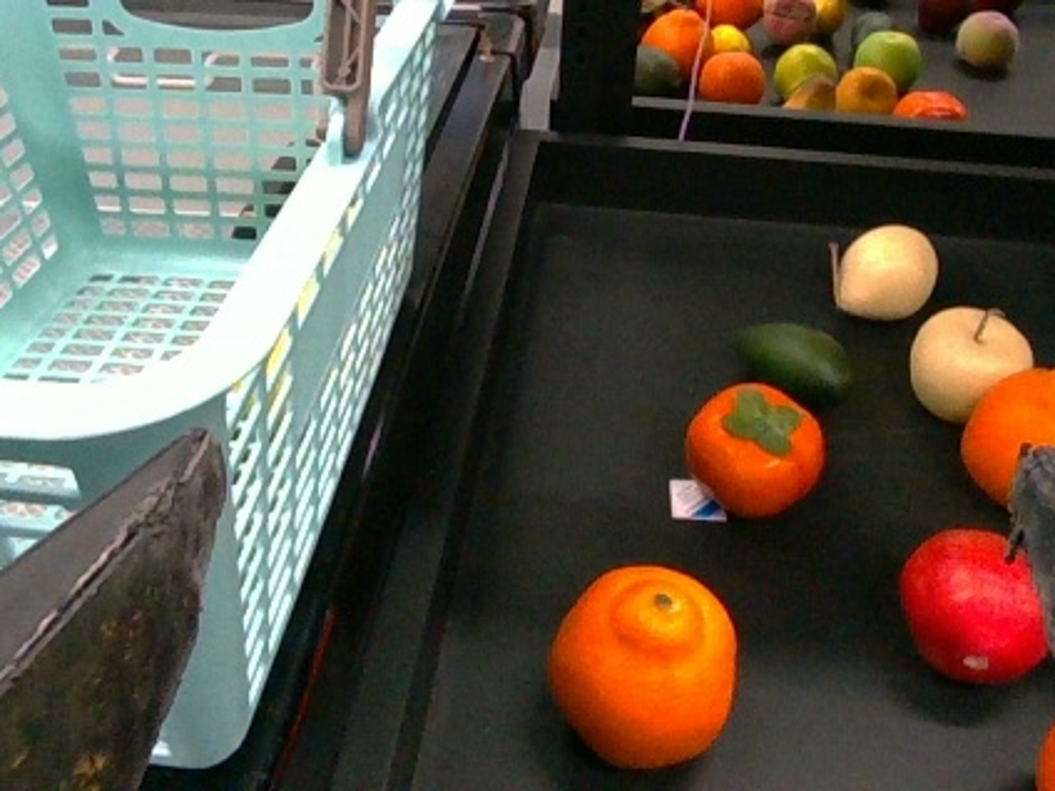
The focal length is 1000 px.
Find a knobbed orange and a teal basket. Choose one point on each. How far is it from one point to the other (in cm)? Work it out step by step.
Knobbed orange: at (640, 660), depth: about 45.6 cm
Teal basket: at (33, 230), depth: about 54.8 cm
Offset across the image: about 38.4 cm
Depth offset = 54.8 - 45.6 = 9.2 cm
Distance = sqrt(offset across the image^2 + depth offset^2) = sqrt(38.4^2 + 9.2^2) = 39.5 cm
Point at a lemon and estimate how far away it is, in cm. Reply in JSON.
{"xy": [730, 38], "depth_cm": 128.1}
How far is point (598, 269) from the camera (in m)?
0.87
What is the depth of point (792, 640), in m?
0.55
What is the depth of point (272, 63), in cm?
52.4
